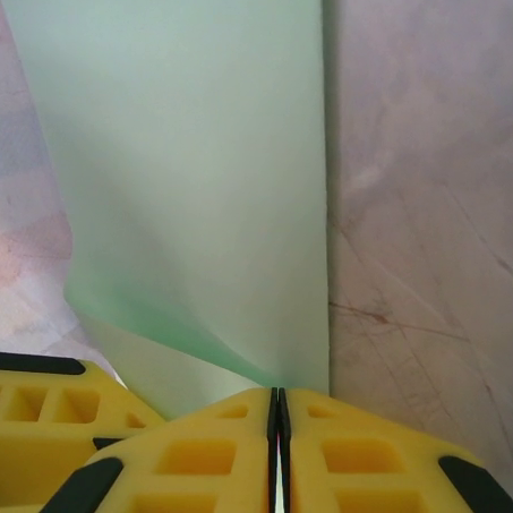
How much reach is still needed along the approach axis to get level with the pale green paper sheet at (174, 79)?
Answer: 0.02 meters
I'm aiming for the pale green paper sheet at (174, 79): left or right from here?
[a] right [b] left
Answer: [b] left
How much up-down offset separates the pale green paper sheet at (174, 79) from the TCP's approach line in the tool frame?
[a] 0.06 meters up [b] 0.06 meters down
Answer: [a] 0.06 meters up
